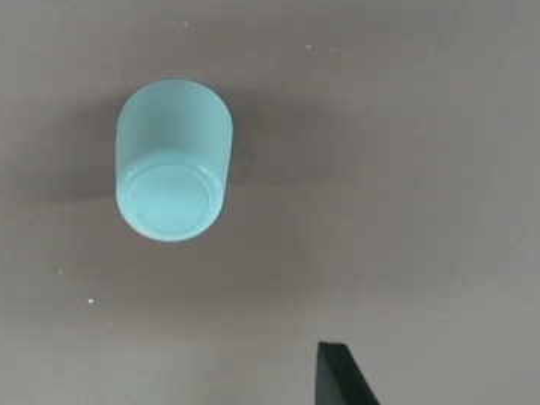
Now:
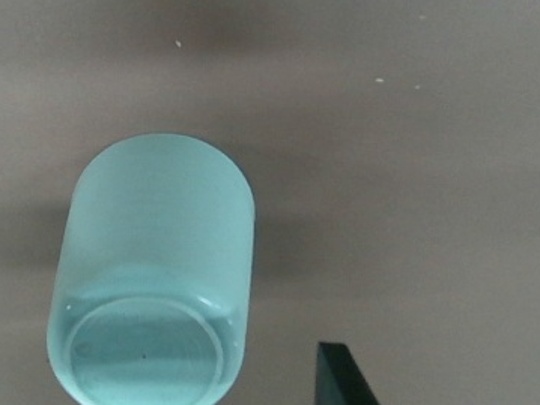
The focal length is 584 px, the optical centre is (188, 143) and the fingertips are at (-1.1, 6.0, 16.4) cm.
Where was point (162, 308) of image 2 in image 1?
[180, 172]
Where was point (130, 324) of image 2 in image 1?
[162, 180]
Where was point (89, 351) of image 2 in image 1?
[140, 196]
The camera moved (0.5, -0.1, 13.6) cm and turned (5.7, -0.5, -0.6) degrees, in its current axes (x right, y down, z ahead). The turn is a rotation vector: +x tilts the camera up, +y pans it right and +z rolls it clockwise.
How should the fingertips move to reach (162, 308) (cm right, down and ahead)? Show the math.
In image 1: (180, 172)
Lens distortion: small
Without the rotation = (180, 172) rotated by (-5.7, 0.5, 0.6) degrees = (184, 231)
Shift in y = 231 - 308 = -77 px
Pixels from centre = 231 - 143 = 88 px
Depth = (focal length × move down - pixels from centre × move ahead) / shift = (584 × (-0.1) - 88 × 13.6) / (-77) = (-58.4 - 1196.8) / (-77) = -1255.2 / (-77) = 16.3 cm
Right of the camera = (x - centre x) × depth / focal length = (162 - 188) × 16.3 / 584 = -0.7 cm
Down from the camera = (y - centre y) × depth / focal length = (308 - 143) × 16.3 / 584 = 4.6 cm
Offset = (right, down, depth) - fingertips = (-0.7, 4.6, 16.3) - (-1.1, 6.0, 16.4) = (0.4, -1.4, -0.1) cm
Between the fingers? maybe
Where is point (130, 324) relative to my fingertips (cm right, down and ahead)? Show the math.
In image 1: (162, 180)
Lens distortion: small
Without the rotation = (162, 180) rotated by (-5.7, 0.5, 0.6) degrees = (166, 239)
Shift in y = 239 - 324 = -85 px
Pixels from centre = 239 - 143 = 96 px
Depth = (focal length × move down - pixels from centre × move ahead) / shift = (584 × (-0.1) - 96 × 13.6) / (-85) = (-58.4 - 1305.6) / (-85) = -1364 / (-85) = 16.0 cm
Right of the camera = (x - centre x) × depth / focal length = (130 - 188) × 16.0 / 584 = -1.6 cm
Down from the camera = (y - centre y) × depth / focal length = (324 - 143) × 16.0 / 584 = 5.0 cm
Offset = (right, down, depth) - fingertips = (-1.6, 5.0, 16.0) - (-1.1, 6.0, 16.4) = (-0.5, -1.0, -0.4) cm
Between the fingers? maybe
